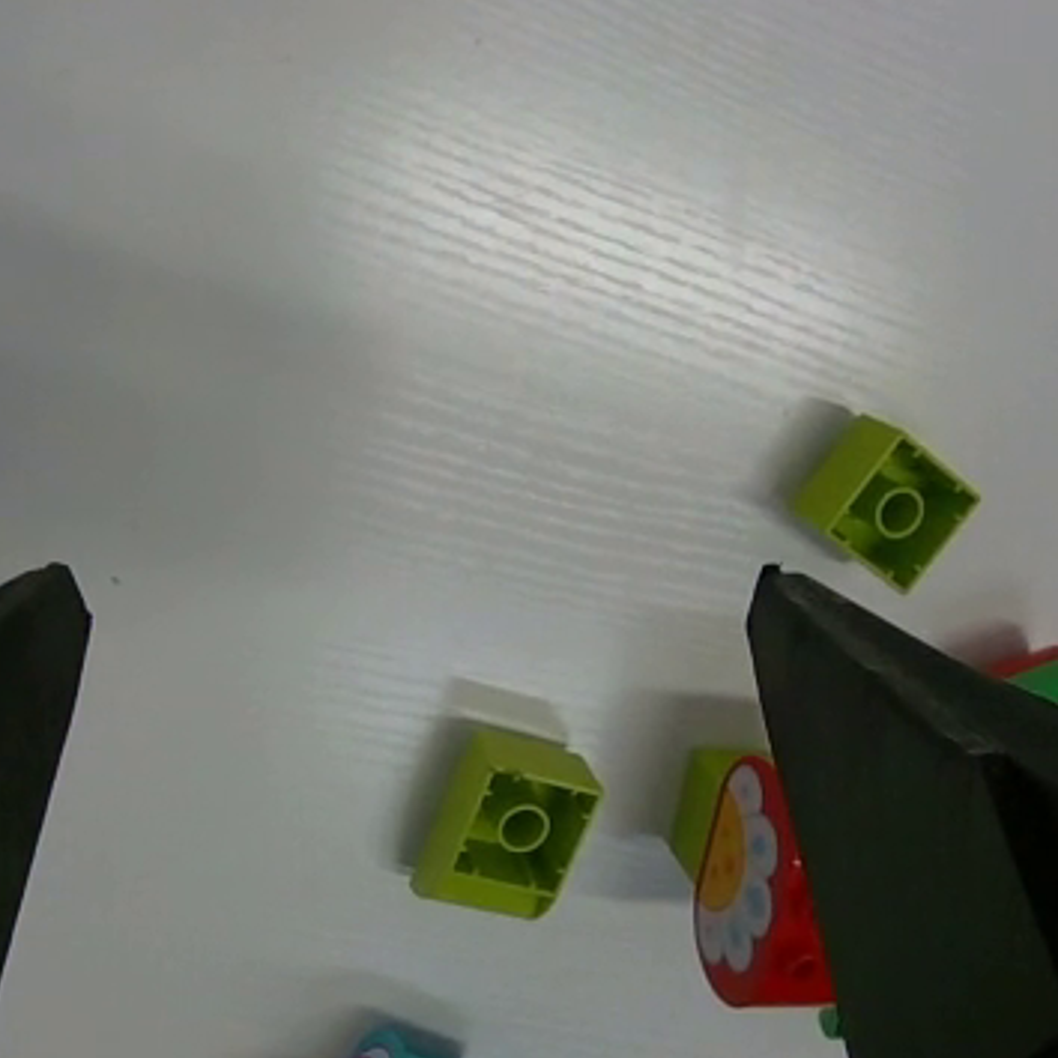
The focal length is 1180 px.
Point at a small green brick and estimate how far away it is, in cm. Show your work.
Pixel: (889, 503)
Opposite edges: (829, 456), (945, 545)
Apparent size = √((945 − 829)² + (545 − 456)²) = 146 px
True size ≈ 3.7 cm
Depth = focal length × true size / apparent size = 1180 × 3.7 / 146 = 29.9 cm
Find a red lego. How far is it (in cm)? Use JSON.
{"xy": [757, 930], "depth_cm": 27.4}
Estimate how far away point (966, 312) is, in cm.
30.2
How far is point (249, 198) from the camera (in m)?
0.255
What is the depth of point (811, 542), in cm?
30.9
